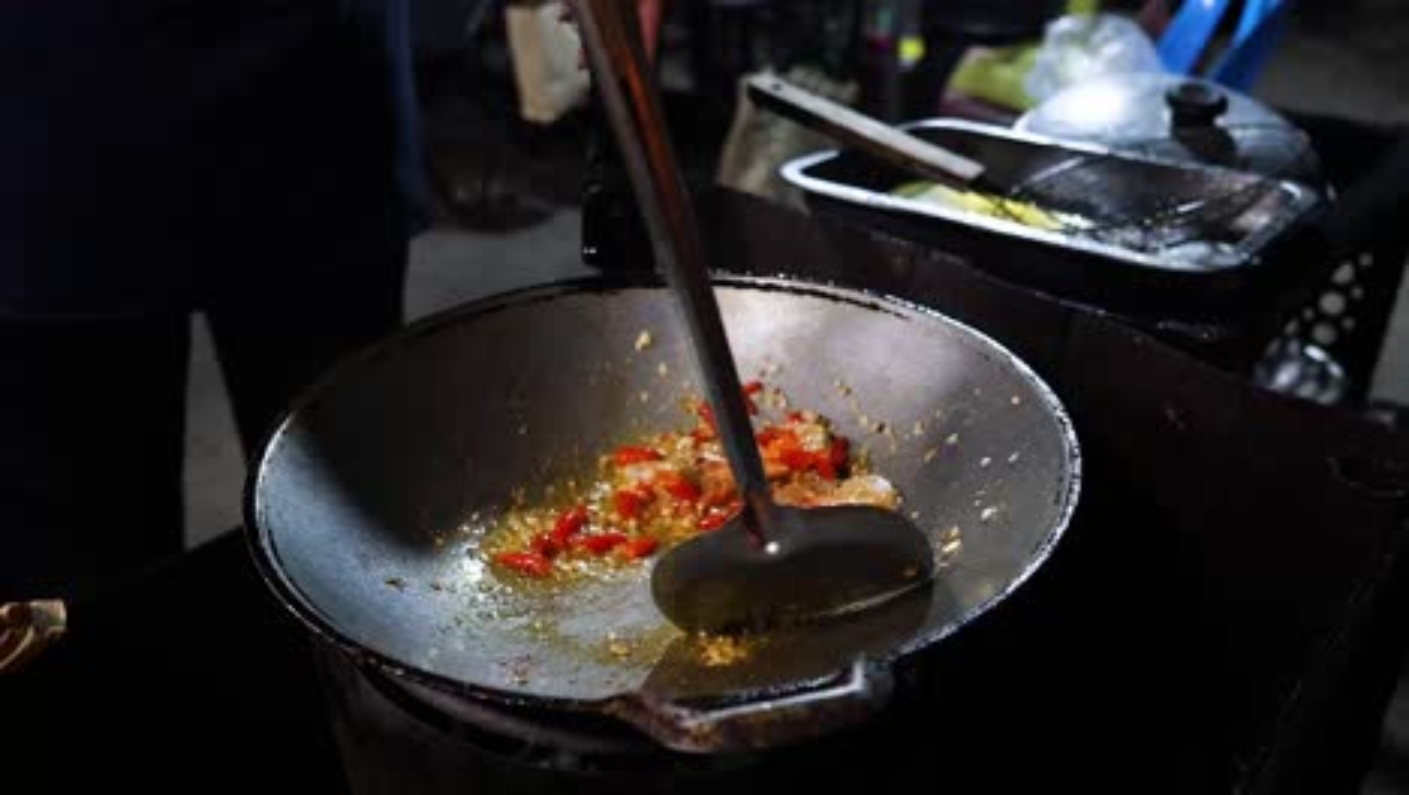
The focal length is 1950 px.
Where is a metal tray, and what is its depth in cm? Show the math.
Pixel: (1055, 248)
Edges: (784, 176), (1272, 260)
Span in the image = sqrt((1272 - 784)^2 + (260 - 176)^2) = 495 px
Actual span: about 31.6 cm
Depth = focal length * actual span / span in the image = 1950 * 31.6 / 495 = 124.5 cm
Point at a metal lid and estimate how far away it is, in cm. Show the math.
Pixel: (1178, 124)
Edges: (1025, 115), (1311, 149)
Span in the image = sqrt((1311 - 1025)^2 + (149 - 115)^2) = 288 px
Actual span: about 20.4 cm
Depth = focal length * actual span / span in the image = 1950 * 20.4 / 288 = 138.1 cm
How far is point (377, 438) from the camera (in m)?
1.06
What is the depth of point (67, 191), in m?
1.19
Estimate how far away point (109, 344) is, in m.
1.25
